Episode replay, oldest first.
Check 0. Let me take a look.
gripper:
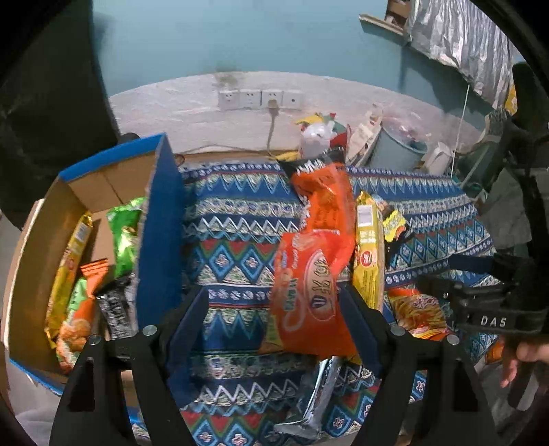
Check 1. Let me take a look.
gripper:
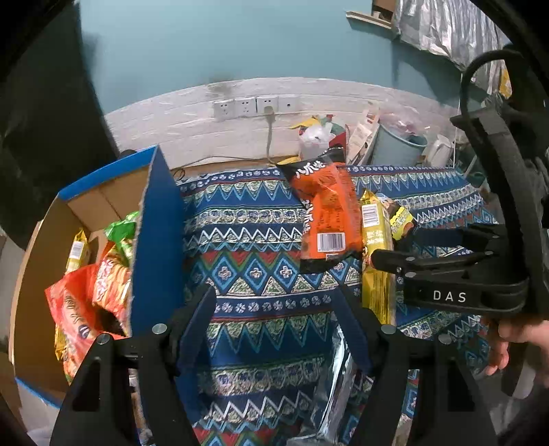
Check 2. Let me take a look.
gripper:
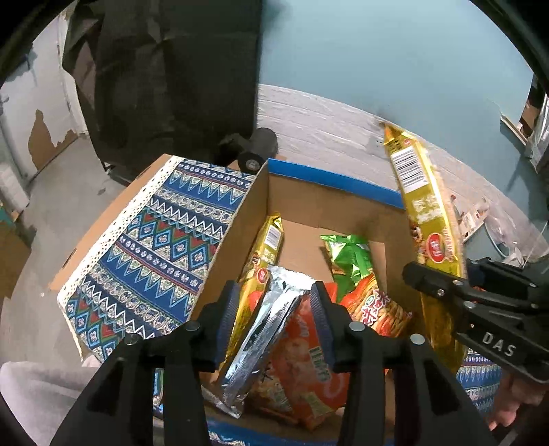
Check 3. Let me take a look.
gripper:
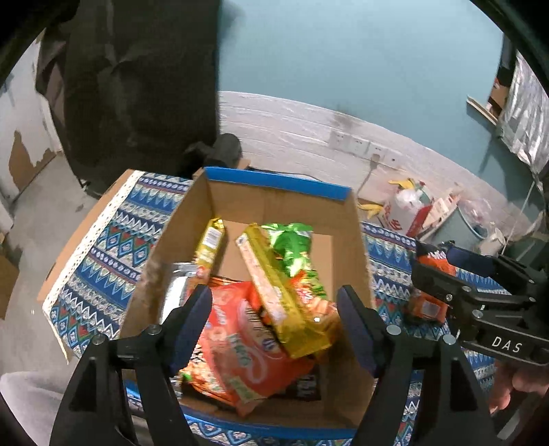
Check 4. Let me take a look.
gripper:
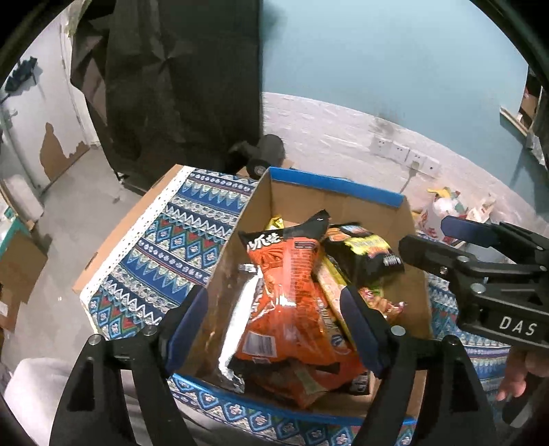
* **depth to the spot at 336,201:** 31.2 centimetres.
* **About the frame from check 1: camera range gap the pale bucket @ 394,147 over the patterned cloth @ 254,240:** 41.6 centimetres.
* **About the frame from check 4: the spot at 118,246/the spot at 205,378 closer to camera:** The spot at 205,378.
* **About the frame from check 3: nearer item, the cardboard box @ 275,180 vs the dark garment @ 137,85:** The cardboard box.
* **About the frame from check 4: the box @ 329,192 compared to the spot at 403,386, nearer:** The spot at 403,386.
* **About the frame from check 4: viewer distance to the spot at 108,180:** 125.7 centimetres.
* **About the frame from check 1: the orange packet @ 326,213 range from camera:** 23.2 centimetres.
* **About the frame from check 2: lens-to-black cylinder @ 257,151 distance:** 73.5 centimetres.
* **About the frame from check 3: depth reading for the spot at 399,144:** 68.5 centimetres.
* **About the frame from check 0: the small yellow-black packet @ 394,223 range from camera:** 26.8 centimetres.
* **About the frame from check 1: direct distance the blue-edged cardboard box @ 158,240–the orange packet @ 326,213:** 17.7 centimetres.
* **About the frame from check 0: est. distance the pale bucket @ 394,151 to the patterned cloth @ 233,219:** 73.9 centimetres.
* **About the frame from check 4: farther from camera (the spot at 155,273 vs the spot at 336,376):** The spot at 155,273.
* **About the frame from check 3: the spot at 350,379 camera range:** 16.1 centimetres.
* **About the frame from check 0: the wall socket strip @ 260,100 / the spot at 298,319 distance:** 78.1 centimetres.
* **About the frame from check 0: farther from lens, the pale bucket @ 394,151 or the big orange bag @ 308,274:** The pale bucket.
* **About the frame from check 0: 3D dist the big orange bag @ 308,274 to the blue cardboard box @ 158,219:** 15.2 centimetres.
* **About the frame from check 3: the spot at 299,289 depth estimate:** 22.6 centimetres.
